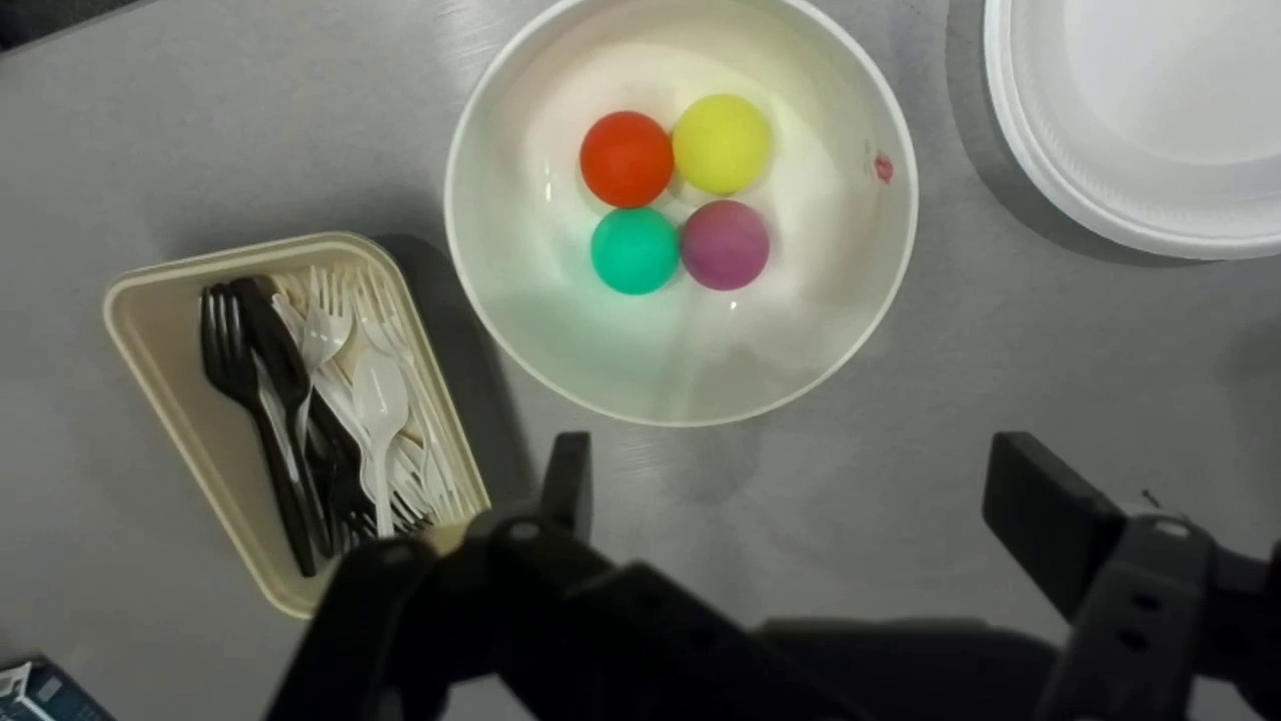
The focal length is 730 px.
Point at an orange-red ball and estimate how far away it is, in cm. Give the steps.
Location: (627, 158)
Endpoints: (626, 110), (626, 207)
Apparent size = 207 − 110 = 97 px
True size ≈ 3.9 cm
Depth = focal length × true size / apparent size = 730 × 3.9 / 97 = 29.4 cm
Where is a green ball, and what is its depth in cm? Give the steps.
Location: (635, 251)
Endpoints: (591, 255), (677, 248)
Apparent size = √((677 − 591)² + (255 − 248)²) = 86 px
True size ≈ 3.9 cm
Depth = focal length × true size / apparent size = 730 × 3.9 / 86 = 33.1 cm
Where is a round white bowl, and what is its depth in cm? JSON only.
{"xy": [681, 374], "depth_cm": 34.1}
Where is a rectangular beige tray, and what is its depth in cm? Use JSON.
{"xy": [165, 325], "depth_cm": 37.2}
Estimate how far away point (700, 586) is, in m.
0.47
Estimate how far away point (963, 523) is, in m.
0.42
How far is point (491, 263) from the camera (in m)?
0.31
